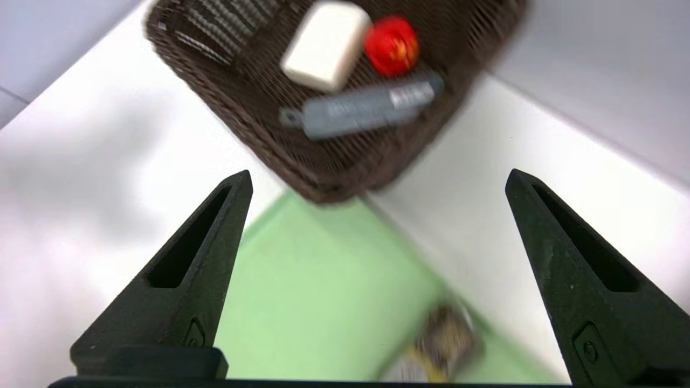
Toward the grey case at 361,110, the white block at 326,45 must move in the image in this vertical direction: down.
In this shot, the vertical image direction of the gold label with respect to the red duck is down.
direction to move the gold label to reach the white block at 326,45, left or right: left
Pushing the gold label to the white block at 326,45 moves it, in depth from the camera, farther
